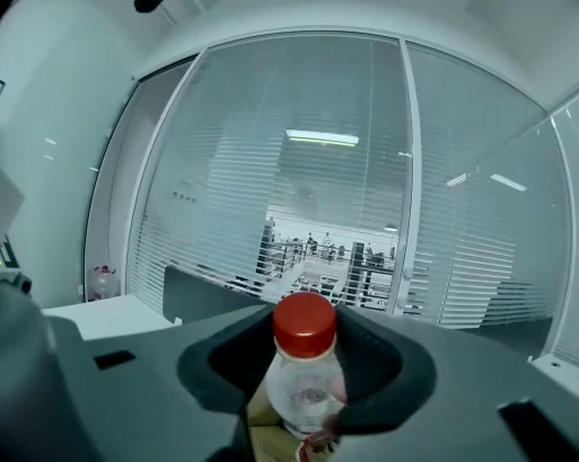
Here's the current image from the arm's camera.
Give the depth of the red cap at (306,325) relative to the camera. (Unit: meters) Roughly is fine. 0.09 meters, roughly.
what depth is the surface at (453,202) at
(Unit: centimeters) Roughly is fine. Roughly 44 centimeters from the viewpoint.
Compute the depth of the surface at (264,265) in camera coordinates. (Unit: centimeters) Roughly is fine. Estimated at 62 centimeters.
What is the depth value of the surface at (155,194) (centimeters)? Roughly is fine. I'd estimate 76 centimeters.
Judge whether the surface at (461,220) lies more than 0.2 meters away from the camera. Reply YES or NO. YES
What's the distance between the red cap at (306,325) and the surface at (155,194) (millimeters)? Around 1005 millimeters, point to point.
